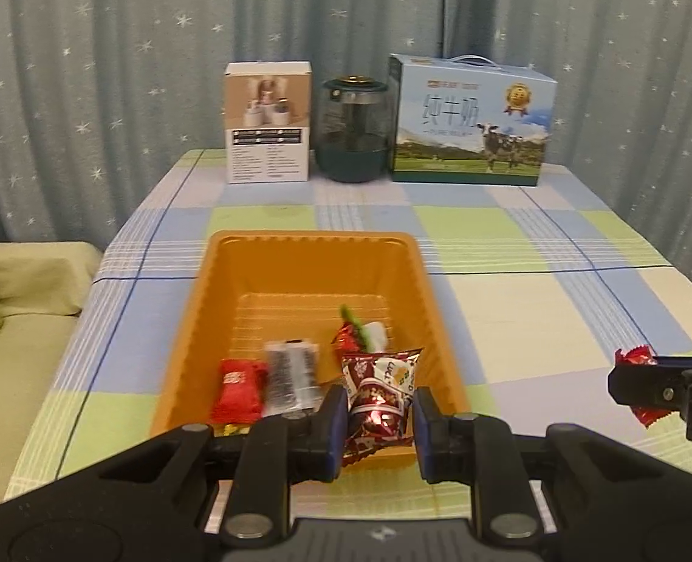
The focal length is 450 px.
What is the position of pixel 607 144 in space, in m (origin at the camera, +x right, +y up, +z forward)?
(0.623, 0.335, 0.930)

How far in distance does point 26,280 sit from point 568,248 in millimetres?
1117

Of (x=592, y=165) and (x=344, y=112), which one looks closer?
(x=344, y=112)

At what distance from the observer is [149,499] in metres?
0.064

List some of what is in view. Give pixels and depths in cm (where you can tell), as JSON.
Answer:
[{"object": "dark green glass jar", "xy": [351, 129]}, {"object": "orange tray", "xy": [225, 290], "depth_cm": 44.3}, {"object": "white box", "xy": [267, 124], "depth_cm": 67.6}, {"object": "blue milk carton", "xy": [471, 120], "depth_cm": 69.6}]

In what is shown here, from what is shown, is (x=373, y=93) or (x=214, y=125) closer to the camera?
(x=373, y=93)

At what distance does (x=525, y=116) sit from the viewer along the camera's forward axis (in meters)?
0.696

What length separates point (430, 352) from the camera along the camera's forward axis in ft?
1.169

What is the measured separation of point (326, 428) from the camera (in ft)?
0.346

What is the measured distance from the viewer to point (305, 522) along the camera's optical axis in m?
0.062

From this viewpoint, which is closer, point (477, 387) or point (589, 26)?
point (477, 387)

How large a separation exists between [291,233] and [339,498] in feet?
0.892

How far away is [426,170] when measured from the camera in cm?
74.0

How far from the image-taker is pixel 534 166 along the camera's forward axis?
0.752 meters

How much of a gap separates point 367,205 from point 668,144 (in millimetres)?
946

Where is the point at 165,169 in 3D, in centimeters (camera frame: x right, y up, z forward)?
(-40.8, 24.8, 94.5)

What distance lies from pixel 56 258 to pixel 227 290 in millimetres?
673

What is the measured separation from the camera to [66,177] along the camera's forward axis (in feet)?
3.055
